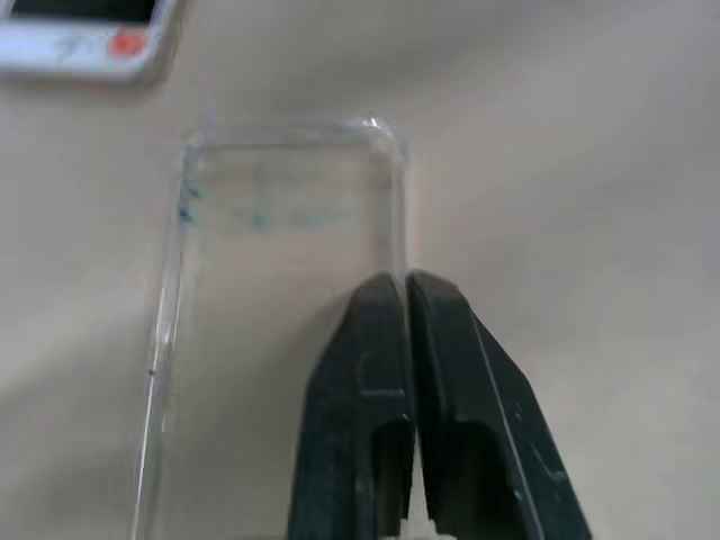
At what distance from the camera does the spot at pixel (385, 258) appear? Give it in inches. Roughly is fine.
roughly 4 in
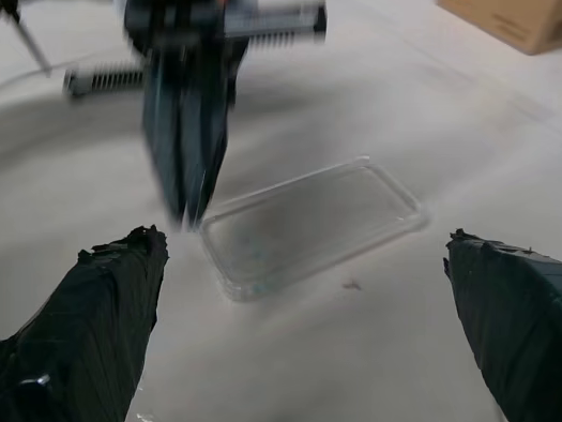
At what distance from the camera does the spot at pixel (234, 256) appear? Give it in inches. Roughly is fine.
roughly 9 in
